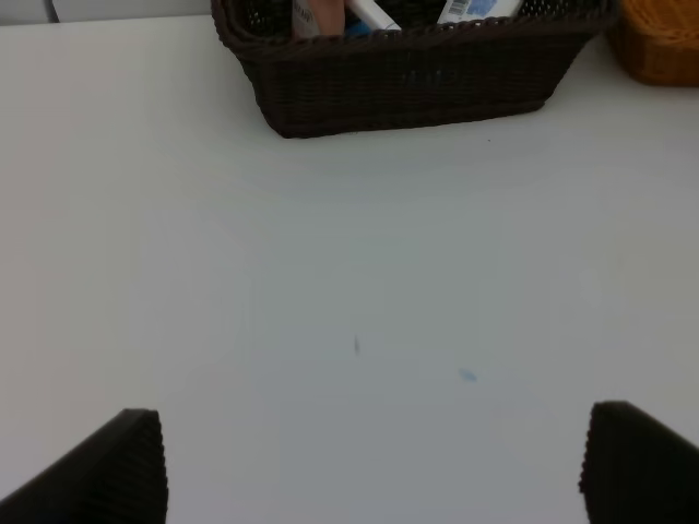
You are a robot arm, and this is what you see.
Input: How far from the camera would you say the surface at (71,405) is?
A) 82 mm B) 39 mm C) 172 mm D) 361 mm
Output: D
Input: How far from the camera would you say the surface at (16,180) is?
A) 735 mm B) 466 mm C) 296 mm
Output: B
Input: How far from the camera would you say the surface at (641,328) is?
A) 403 mm B) 780 mm C) 1513 mm D) 2933 mm
Output: A
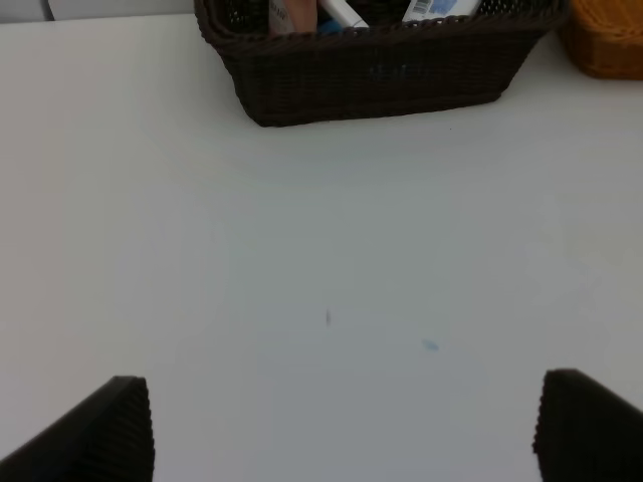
Input: How far from the camera would you say the tan basket at (609,46) is?
A) 280 mm B) 521 mm C) 151 mm
Output: B
Input: How far from the camera would you say the dark basket at (372,74) is?
A) 465 mm B) 830 mm
Output: A
Input: How far from the camera would you say the surface at (381,190) is?
A) 806 mm B) 461 mm
Output: B
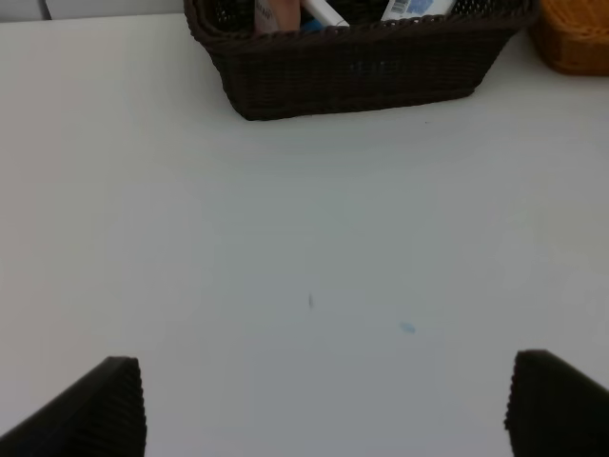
Input: How far from the camera would you say the tan basket at (576,42) is?
A) 320 mm B) 837 mm C) 518 mm D) 198 mm
Output: C
Input: How far from the camera would you say the dark basket at (363,66) is?
A) 956 mm B) 222 mm C) 461 mm D) 1982 mm
Output: C
Input: How far from the camera would you say the surface at (357,32) is?
A) 419 mm B) 881 mm C) 1855 mm
Output: A
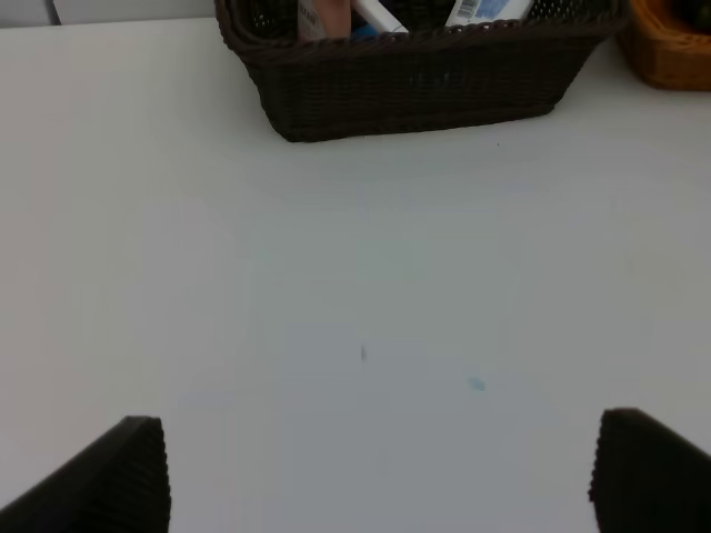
Input: How far from the camera would you say the surface at (308,408) is?
A) 728 mm B) 366 mm
Output: B
Input: How far from the camera would you say the dark basket at (422,83) is?
A) 1788 mm B) 730 mm C) 1142 mm D) 466 mm
Output: D
Input: How far from the camera would you say the surface at (370,386) is?
A) 375 mm B) 262 mm
Output: A
